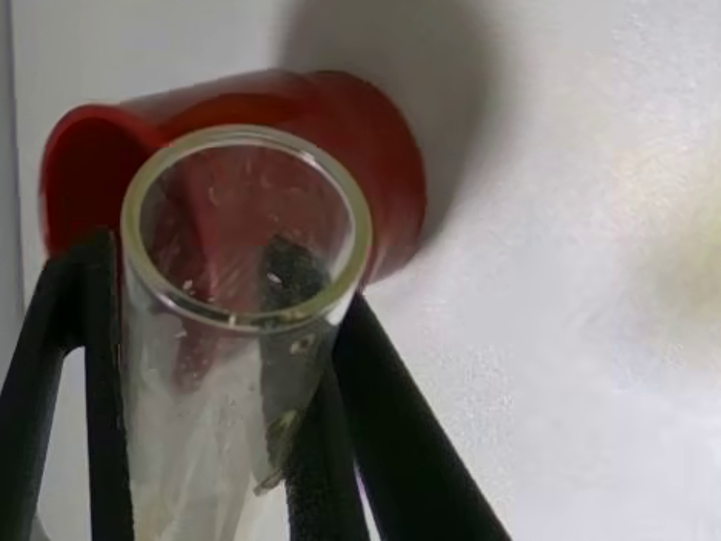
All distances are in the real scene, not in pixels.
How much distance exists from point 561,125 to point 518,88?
1.5 cm

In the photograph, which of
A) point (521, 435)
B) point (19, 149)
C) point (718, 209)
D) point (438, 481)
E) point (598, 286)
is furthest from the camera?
point (19, 149)

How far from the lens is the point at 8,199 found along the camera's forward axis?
1.602 feet

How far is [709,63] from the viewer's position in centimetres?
24.9

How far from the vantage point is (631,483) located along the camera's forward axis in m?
0.295

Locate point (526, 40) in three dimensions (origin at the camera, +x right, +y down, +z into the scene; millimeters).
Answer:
(40, -59, 276)

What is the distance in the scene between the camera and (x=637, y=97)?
0.262 metres

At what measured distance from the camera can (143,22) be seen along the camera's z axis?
38.0cm

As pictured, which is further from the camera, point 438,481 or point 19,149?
point 19,149

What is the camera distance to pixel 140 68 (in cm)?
39.0

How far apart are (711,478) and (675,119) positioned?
92 mm

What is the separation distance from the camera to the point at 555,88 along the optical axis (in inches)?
10.83

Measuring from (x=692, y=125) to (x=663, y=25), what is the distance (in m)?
0.024

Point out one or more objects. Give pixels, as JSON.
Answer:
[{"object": "dark red cup", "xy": [369, 152]}]

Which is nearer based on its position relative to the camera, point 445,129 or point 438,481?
point 438,481

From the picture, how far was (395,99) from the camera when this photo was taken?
0.309 metres

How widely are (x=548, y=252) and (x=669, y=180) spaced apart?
0.130 ft

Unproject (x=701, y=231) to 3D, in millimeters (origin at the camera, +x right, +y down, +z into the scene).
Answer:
(78, -9, 262)
